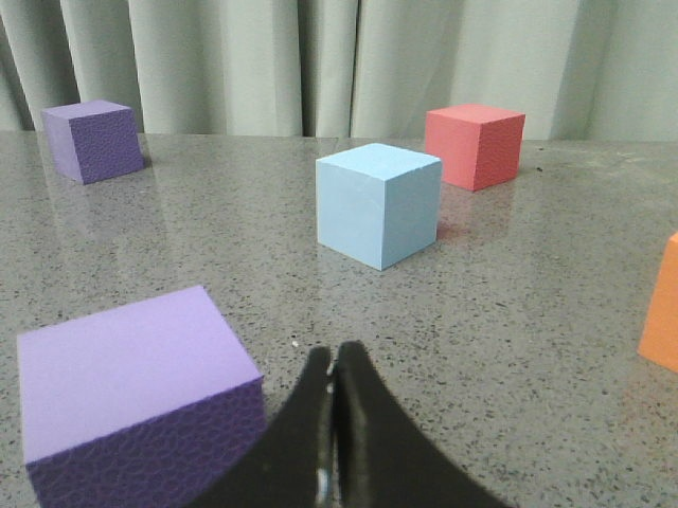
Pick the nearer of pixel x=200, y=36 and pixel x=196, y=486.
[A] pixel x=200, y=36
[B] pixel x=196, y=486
B

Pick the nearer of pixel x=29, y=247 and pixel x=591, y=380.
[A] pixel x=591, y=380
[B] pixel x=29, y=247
A

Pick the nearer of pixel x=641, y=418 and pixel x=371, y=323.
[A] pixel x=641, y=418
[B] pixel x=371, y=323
A

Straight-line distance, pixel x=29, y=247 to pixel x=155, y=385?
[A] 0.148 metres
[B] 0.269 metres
B

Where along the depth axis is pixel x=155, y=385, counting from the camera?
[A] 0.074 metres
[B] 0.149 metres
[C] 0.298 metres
B

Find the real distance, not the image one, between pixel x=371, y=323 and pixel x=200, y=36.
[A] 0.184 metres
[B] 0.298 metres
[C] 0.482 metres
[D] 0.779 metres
C

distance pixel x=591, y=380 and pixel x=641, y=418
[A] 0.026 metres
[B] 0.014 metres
A

